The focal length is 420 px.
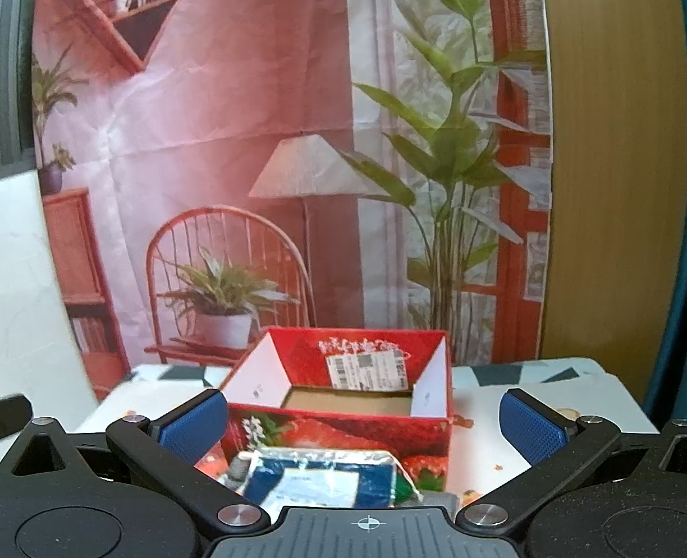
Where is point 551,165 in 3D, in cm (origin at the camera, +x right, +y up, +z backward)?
(42.1, 23.7, -75.9)

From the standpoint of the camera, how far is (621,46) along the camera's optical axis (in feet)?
1.937

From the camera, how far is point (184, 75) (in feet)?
2.635

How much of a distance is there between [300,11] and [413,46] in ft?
0.799

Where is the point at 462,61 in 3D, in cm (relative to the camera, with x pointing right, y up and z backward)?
(22.9, 43.3, -72.4)

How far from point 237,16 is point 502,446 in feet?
3.137

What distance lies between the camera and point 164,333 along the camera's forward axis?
1031 mm

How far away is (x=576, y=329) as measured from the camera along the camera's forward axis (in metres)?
0.822

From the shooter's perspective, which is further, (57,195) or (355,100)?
(57,195)

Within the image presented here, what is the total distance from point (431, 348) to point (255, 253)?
45.4 cm

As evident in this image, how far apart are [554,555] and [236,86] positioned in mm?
915

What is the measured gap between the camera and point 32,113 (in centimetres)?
88.1

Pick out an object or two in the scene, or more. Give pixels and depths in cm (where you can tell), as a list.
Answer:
- open red strawberry-print box [344,406]
- white label [316,479]: 46.1 cm

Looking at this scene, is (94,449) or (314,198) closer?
(94,449)

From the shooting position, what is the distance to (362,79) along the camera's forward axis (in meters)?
0.766

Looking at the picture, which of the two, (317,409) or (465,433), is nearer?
(465,433)

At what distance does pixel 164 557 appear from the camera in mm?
44

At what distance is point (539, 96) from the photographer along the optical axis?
72.1 centimetres
